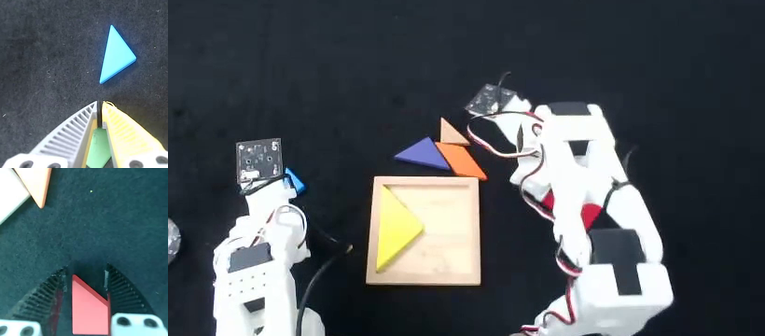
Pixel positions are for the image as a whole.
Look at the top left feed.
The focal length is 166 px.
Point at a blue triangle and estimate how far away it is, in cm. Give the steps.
Pixel: (117, 55)
Endpoints: (104, 54), (135, 60)
Size in pixels = √((135 − 104)² + (60 − 54)²) = 32 px
True size ≈ 2.4 cm
Distance = focal length × true size ÷ size in pixels = 166 × 2.4 ÷ 32 = 12.4 cm
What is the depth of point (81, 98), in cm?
13.5
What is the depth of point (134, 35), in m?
0.135
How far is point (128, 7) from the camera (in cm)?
13.7
